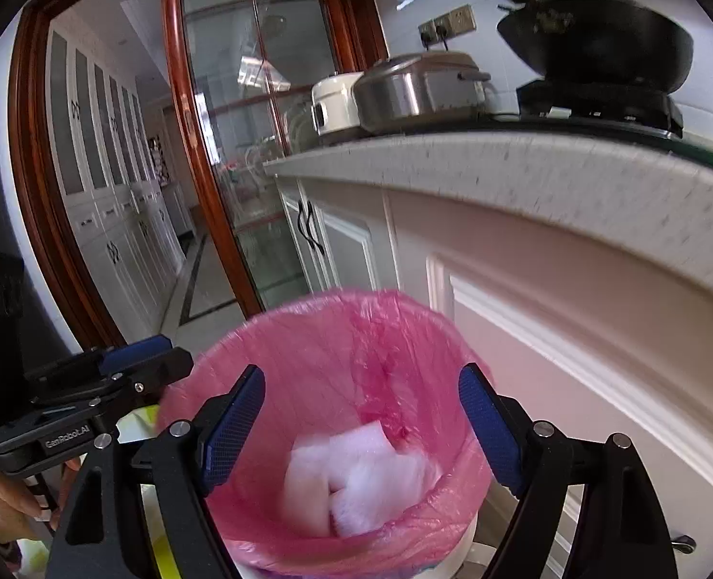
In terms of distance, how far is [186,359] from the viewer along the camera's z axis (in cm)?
15.3

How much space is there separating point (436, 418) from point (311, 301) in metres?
0.164

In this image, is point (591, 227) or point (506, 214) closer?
point (591, 227)

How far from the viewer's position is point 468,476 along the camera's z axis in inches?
4.48

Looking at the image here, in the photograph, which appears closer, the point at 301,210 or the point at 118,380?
the point at 118,380

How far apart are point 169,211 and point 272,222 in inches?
144.04

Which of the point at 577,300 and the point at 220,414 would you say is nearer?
the point at 220,414

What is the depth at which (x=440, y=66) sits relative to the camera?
0.509m

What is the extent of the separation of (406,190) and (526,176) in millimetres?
156

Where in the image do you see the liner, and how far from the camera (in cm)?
(312,350), 30.2 cm

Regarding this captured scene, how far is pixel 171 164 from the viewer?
4.038 meters

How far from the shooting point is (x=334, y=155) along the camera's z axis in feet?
1.084

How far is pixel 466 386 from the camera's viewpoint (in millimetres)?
106

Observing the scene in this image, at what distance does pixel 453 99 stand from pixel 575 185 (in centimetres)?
61.9

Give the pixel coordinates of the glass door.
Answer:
(245,168)

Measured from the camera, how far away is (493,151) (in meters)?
0.131

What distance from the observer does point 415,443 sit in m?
0.285

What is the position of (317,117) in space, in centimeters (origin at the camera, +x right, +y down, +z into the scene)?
(-12.8, -56.3, 84.9)

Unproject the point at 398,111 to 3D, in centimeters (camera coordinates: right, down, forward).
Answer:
(9.1, -39.8, 57.4)
